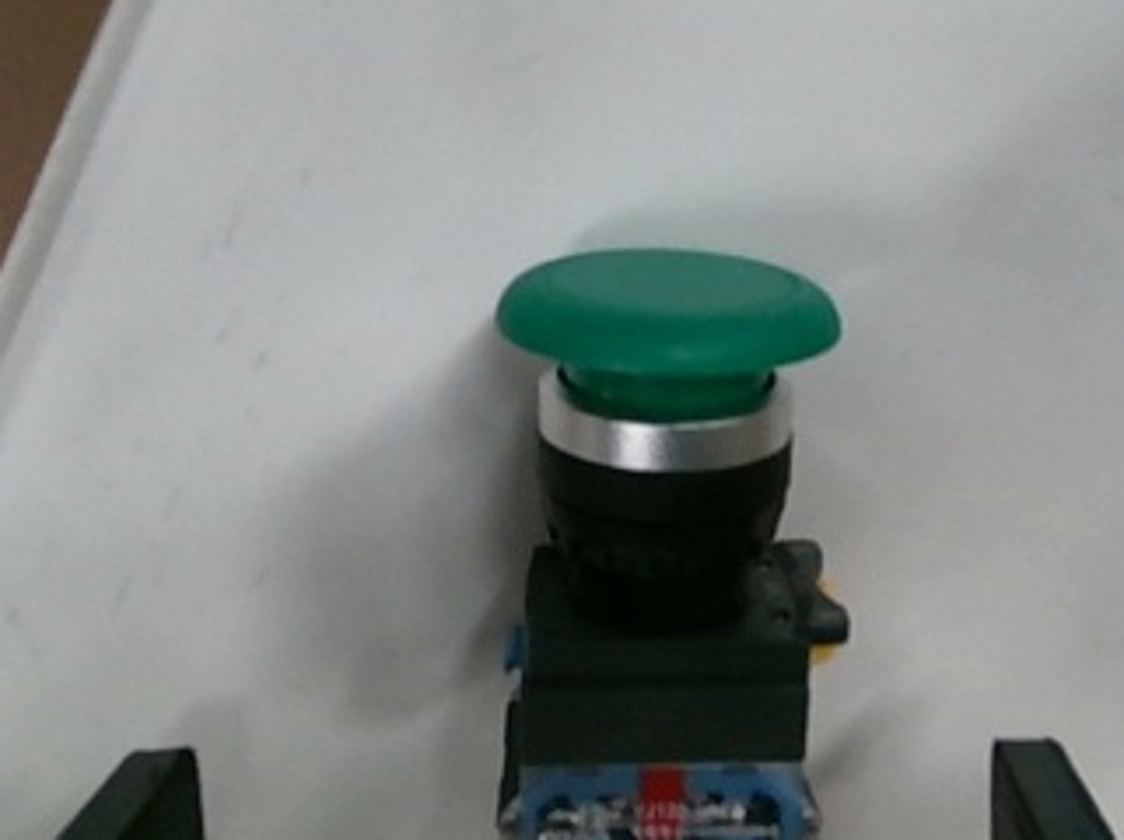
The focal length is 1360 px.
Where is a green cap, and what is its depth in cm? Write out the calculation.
Pixel: (660, 334)
Opposite edges: (509, 336), (838, 336)
Span in the image = 838 - 509 = 329 px
True span ~ 3.7 cm
Depth = focal length * true span / span in the image = 1360 * 3.7 / 329 = 15.3 cm
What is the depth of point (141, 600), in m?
0.17
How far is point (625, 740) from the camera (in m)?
0.15
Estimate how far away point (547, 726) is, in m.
0.15
